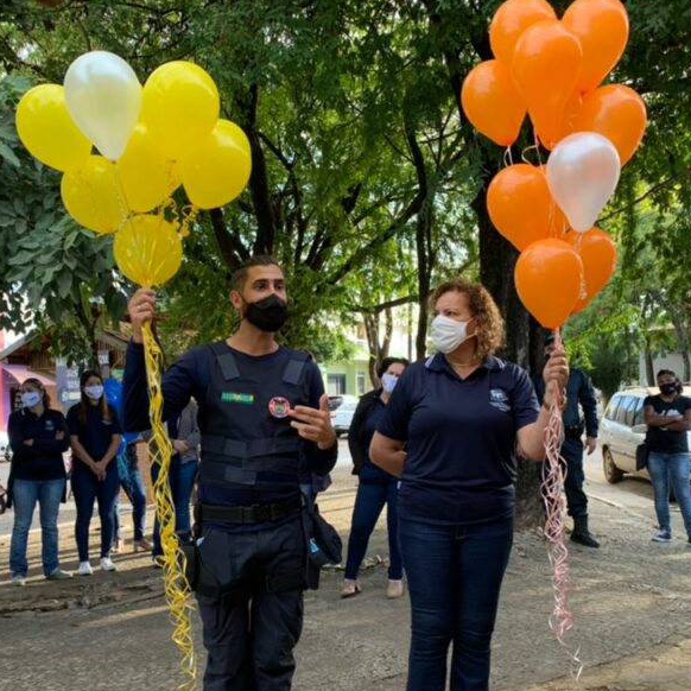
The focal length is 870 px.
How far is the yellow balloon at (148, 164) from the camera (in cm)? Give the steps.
Opposite edges: (135, 129), (166, 202)
Physical size ≈ 32.9 cm
Size in the image = sqrt((166 - 135)^2 + (202 - 129)^2) = 79 px
Distance = focal length * physical size / size in the image = 870 * 32.9 / 79 = 362.3 cm
